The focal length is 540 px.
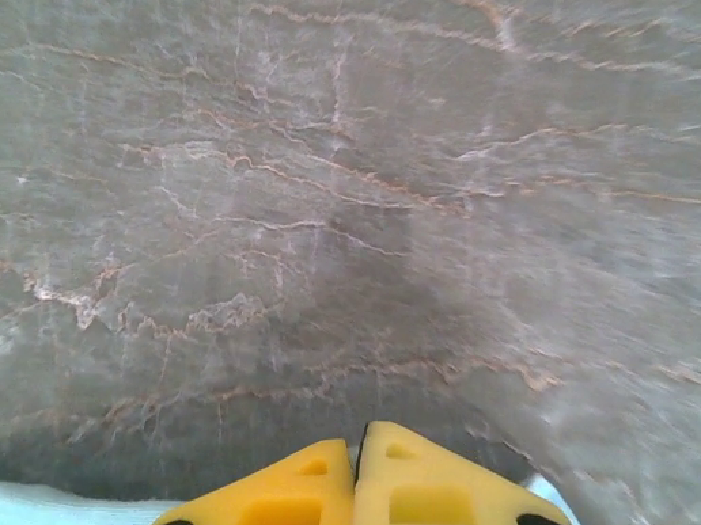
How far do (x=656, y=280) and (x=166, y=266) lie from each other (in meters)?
0.134

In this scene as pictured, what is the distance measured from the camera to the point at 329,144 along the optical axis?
14.4 cm

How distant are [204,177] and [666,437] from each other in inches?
5.72

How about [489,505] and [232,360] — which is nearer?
[489,505]

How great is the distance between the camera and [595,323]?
0.145 metres

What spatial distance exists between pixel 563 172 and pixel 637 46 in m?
0.040

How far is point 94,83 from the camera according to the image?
0.144m

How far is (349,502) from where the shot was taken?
0.215ft

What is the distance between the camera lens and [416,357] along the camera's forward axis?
0.479ft

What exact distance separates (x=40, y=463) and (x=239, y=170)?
3.89 inches

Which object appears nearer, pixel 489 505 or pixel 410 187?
pixel 489 505

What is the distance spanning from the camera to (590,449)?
5.76 inches

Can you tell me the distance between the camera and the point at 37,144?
0.475 feet

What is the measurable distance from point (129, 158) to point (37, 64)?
3.6 centimetres

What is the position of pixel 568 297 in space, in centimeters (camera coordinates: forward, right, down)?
(14.5, 5.9, 1.0)

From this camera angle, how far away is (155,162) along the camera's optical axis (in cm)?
14.5

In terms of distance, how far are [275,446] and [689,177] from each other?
0.135m

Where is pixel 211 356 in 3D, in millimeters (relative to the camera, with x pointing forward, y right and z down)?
(146, -38, 26)

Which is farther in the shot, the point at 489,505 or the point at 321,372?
the point at 321,372

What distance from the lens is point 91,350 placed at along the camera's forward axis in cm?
14.7

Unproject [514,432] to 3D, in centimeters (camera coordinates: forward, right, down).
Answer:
(14.6, 4.5, 4.7)
